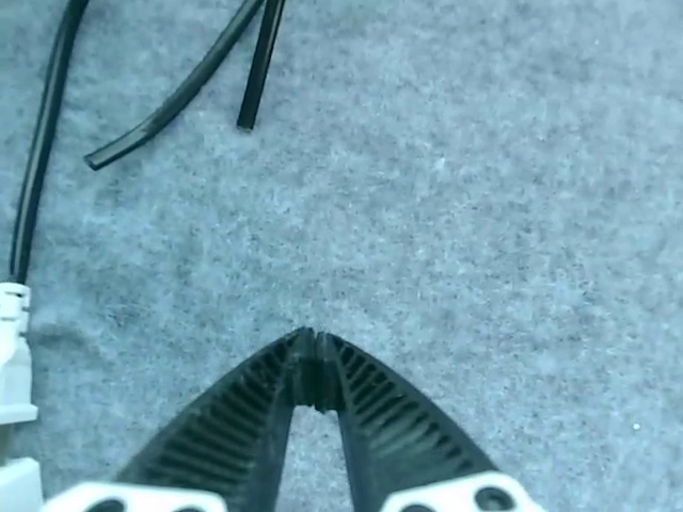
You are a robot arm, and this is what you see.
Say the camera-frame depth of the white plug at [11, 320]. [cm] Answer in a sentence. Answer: The estimated depth of the white plug at [11, 320] from the camera is 13.2 centimetres.
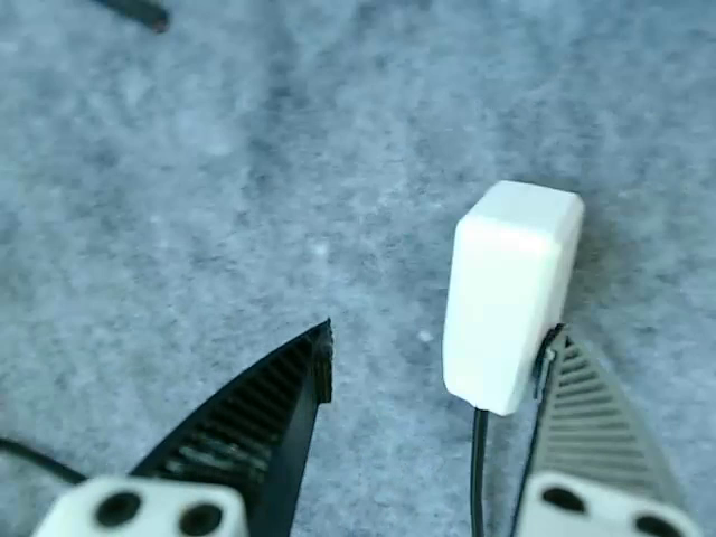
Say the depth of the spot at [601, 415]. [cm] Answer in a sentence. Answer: The estimated depth of the spot at [601, 415] from the camera is 9.3 centimetres.
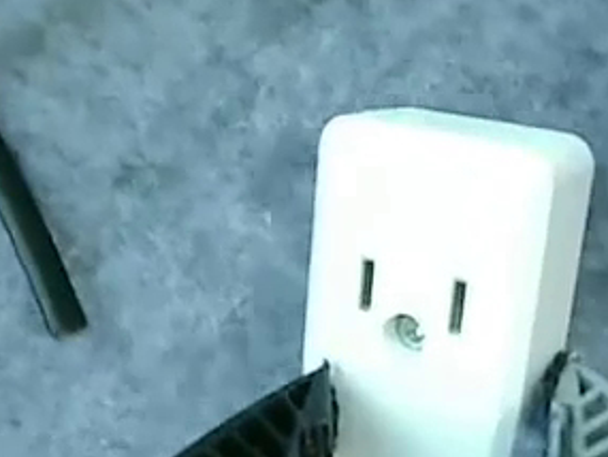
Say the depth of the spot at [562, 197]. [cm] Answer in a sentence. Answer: The estimated depth of the spot at [562, 197] from the camera is 11.8 centimetres.
